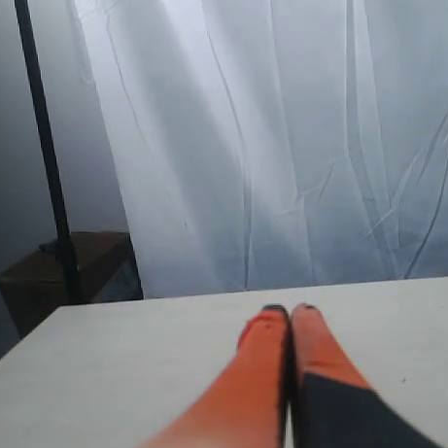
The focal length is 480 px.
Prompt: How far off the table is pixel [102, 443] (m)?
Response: ~0.000 m

